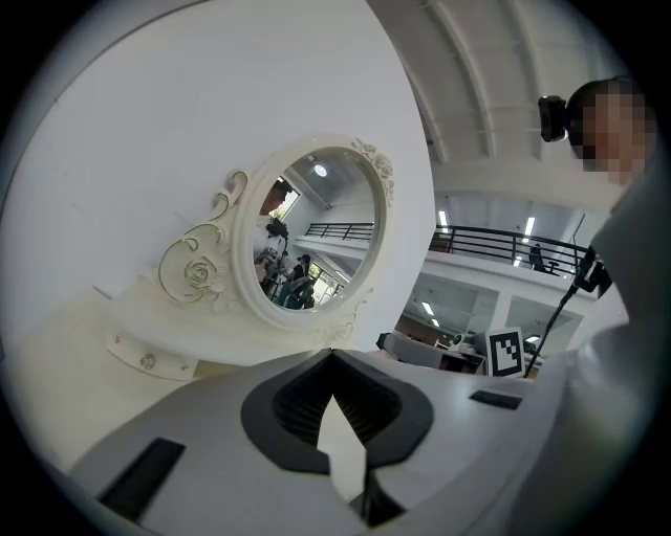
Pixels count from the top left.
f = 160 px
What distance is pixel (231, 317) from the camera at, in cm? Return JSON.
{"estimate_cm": 33.2}
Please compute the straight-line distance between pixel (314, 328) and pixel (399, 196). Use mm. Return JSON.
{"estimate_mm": 686}
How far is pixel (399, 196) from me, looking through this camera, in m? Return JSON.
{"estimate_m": 0.683}
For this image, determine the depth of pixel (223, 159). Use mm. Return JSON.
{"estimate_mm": 261}
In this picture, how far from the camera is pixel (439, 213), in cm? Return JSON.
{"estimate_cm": 479.9}
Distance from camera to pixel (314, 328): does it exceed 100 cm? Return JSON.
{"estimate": false}
